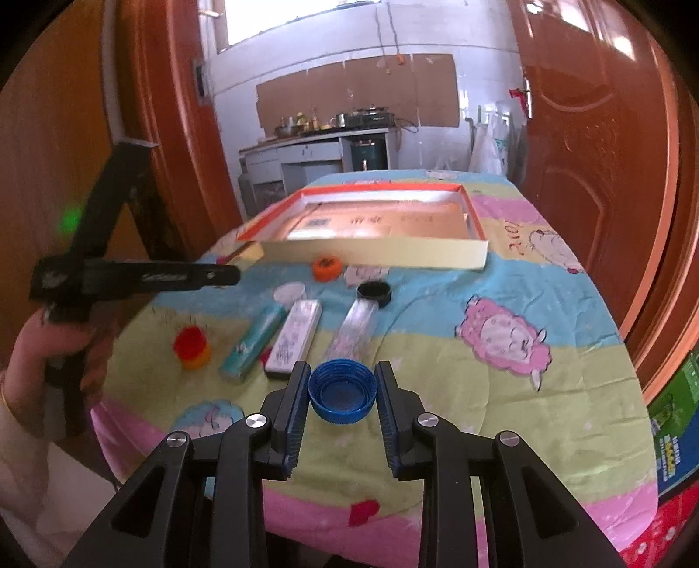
Query: Give me the depth of the blue cap at (x=342, y=389).
Result: 11.7 cm
Query: Is it the point at (x=237, y=281) or the point at (x=481, y=165) that's farther from the camera?
Result: the point at (x=481, y=165)
Query: Measured from the camera, is the point at (x=188, y=154) farther than the point at (x=299, y=286)? Answer yes or no.
Result: yes
Query: Which is further into the scene, the point at (x=377, y=417) or the point at (x=268, y=150)?
Result: the point at (x=268, y=150)
Query: What depth would a depth sensor at the camera report for the point at (x=373, y=172)?
Result: 70.7 cm
Query: Straight-line distance, the point at (x=373, y=172) to the blue cap at (x=342, y=389)?
Result: 71.8 cm
